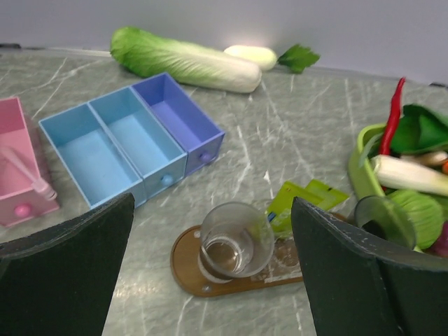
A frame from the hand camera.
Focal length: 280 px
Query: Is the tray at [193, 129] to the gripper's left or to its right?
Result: The tray at [193, 129]? left.
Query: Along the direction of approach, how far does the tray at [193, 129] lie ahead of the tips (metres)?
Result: Looks like 0.305 metres.
